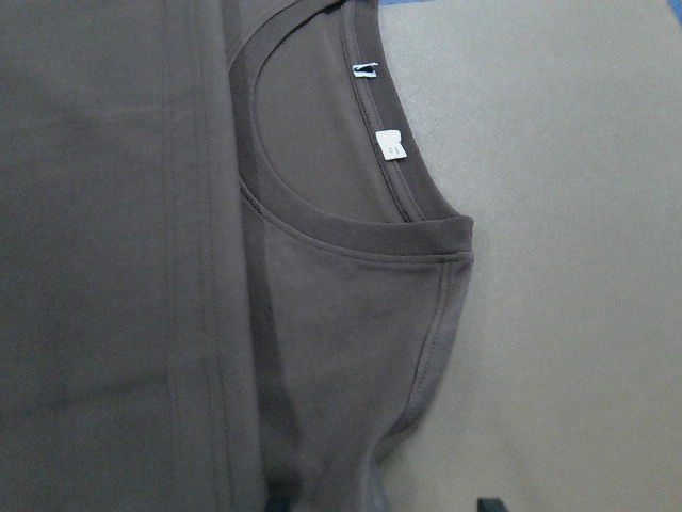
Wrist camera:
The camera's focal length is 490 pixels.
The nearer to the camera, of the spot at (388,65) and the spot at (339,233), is the spot at (339,233).
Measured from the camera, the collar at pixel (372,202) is 24.9 centimeters away.
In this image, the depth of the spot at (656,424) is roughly 20.6 centimeters.
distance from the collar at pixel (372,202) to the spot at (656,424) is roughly 15.8 centimeters
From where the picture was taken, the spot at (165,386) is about 20.8 centimeters away.
